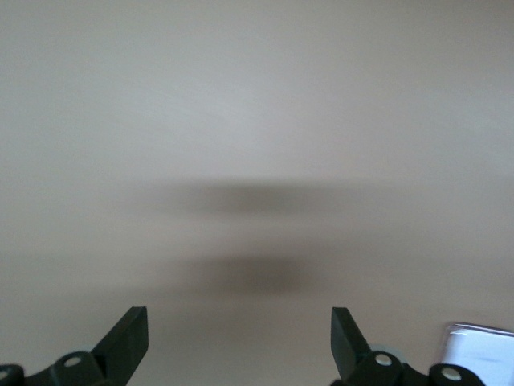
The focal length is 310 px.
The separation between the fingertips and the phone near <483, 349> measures 33.8 cm.
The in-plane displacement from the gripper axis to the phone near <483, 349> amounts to 26.1 cm to the right and 12.5 cm down.
